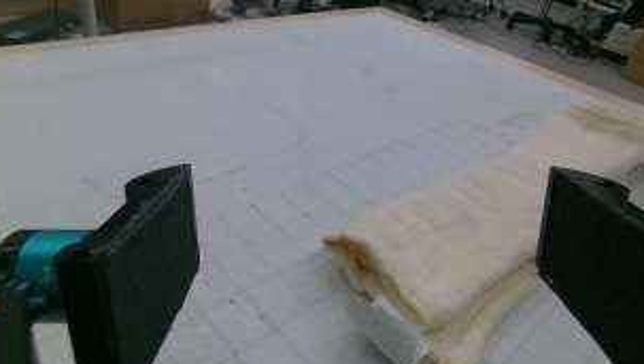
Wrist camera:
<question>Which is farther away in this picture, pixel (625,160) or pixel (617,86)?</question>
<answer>Pixel (617,86).</answer>
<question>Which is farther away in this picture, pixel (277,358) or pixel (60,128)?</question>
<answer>Pixel (60,128).</answer>
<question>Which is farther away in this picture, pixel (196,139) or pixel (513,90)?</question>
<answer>Pixel (513,90).</answer>
